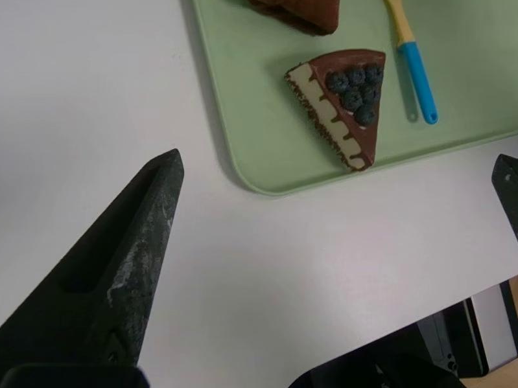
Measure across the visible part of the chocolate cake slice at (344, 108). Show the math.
Actual span ~ 6.2 cm
Edge pixels: (301, 104), (378, 112)
Apparent span = sqrt((378 - 301)**2 + (112 - 104)**2) = 77 px
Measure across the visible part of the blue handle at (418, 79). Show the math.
Actual span ~ 7.6 cm
Edge pixels: (405, 43), (435, 122)
Apparent span = sqrt((435 - 405)**2 + (122 - 43)**2) = 85 px
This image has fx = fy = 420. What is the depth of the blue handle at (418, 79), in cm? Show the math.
Depth = focal length * actual span / apparent span = 420 * 7.6 / 85 = 37.6 cm
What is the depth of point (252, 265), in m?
0.318
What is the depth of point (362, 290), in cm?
35.3
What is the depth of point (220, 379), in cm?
30.2
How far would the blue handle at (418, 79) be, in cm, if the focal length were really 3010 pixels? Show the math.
Depth = focal length * actual span / apparent span = 3010 * 7.6 / 85 = 269.1 cm
